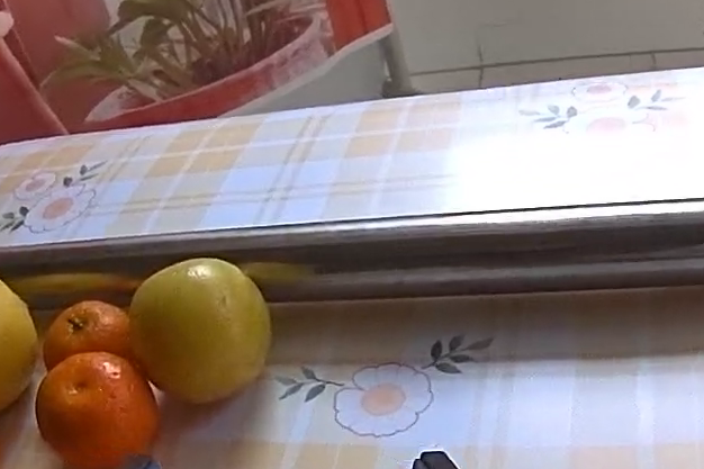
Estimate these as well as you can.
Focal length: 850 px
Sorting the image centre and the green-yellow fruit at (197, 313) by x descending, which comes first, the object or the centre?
the centre
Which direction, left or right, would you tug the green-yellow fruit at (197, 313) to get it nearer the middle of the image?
right
